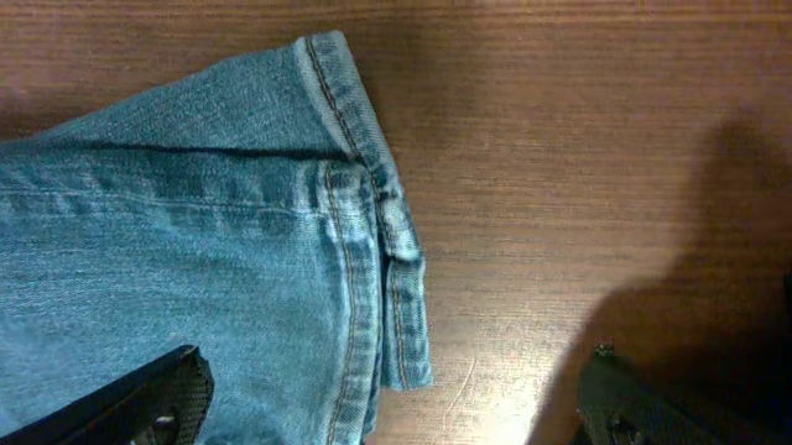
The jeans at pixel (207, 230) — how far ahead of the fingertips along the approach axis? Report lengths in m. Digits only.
0.064

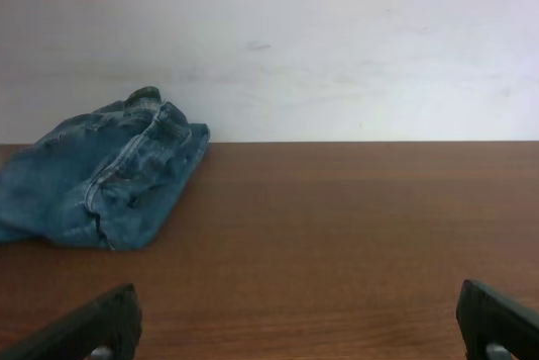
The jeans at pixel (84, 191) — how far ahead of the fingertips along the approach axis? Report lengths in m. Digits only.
0.216

